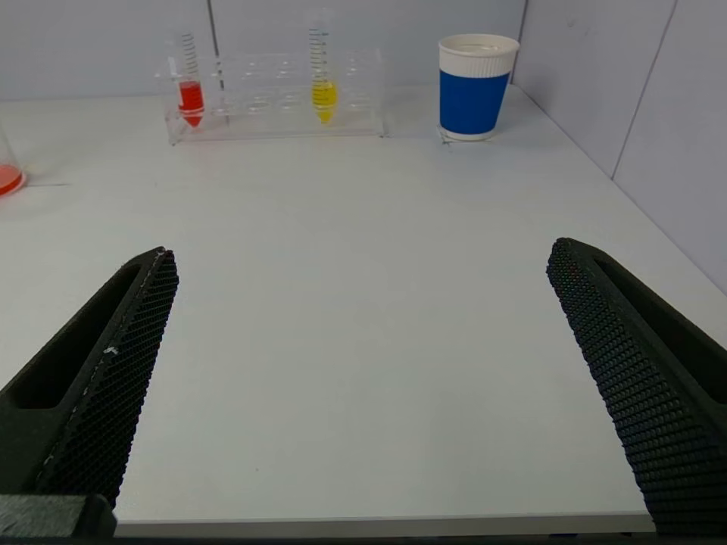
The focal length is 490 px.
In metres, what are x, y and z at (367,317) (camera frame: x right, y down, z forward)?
(0.002, 0.029, 0.317)

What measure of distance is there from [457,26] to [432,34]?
3.2cm

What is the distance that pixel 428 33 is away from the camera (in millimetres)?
651

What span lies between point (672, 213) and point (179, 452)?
15.05 inches

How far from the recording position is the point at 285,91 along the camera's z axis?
0.653m

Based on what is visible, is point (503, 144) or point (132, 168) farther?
point (503, 144)

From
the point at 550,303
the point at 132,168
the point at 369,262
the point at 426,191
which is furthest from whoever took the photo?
the point at 132,168

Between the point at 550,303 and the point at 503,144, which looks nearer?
the point at 550,303

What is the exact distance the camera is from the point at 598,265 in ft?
0.369

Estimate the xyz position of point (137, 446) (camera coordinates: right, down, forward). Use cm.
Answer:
(-11.4, 8.7, 23.8)

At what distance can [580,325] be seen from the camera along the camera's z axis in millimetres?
115

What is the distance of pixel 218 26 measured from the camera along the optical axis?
62.4 centimetres

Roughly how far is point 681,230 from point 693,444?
0.356 m

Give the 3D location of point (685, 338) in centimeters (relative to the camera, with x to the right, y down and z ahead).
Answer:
(5.8, 1.2, 9.3)

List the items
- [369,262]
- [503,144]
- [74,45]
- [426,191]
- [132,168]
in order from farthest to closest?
[74,45], [503,144], [132,168], [426,191], [369,262]

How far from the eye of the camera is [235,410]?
257 millimetres

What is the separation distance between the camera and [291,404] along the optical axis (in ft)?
0.856

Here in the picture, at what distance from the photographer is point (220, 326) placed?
306 millimetres

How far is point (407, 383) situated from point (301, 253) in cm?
14.2

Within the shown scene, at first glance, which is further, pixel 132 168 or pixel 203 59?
pixel 203 59

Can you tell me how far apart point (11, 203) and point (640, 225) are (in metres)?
0.543

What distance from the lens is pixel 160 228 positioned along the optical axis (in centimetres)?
39.8

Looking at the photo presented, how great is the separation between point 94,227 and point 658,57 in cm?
47.3
